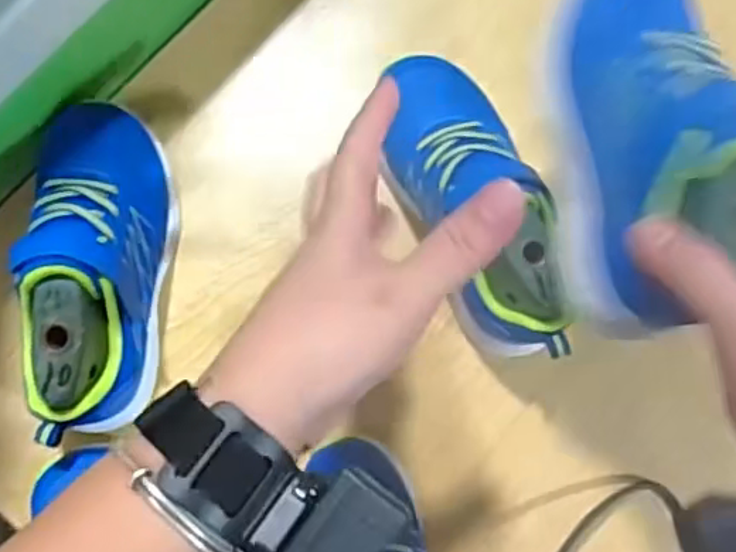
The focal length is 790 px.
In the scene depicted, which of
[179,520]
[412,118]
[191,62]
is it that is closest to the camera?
[179,520]

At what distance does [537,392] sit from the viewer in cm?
49.5

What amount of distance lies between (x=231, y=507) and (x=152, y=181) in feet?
0.845

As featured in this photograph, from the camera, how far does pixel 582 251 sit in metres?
0.404

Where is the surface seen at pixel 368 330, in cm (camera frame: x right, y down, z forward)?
(0.0, 1.9, 27.8)

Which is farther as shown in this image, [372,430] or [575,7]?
[372,430]

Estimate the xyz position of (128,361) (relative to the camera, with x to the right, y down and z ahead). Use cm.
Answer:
(-13.2, 4.7, 43.9)

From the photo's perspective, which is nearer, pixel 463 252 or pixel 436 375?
pixel 463 252

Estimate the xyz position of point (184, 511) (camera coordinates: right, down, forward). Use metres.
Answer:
(-0.060, 0.078, 0.262)

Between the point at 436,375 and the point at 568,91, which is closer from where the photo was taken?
the point at 568,91

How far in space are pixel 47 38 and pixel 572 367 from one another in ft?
1.150

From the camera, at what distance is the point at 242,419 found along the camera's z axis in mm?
272

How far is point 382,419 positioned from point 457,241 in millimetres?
225

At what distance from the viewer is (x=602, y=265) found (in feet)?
1.284

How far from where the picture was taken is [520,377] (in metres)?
0.496

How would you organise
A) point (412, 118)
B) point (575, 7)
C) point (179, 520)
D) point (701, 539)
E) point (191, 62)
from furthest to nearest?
point (191, 62) → point (412, 118) → point (575, 7) → point (701, 539) → point (179, 520)

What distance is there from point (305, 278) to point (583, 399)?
26.0 cm

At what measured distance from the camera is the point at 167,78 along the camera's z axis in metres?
0.509

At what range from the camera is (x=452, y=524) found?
48.0 centimetres

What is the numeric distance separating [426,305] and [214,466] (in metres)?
0.092

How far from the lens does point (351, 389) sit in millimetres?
280

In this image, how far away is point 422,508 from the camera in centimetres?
47.5
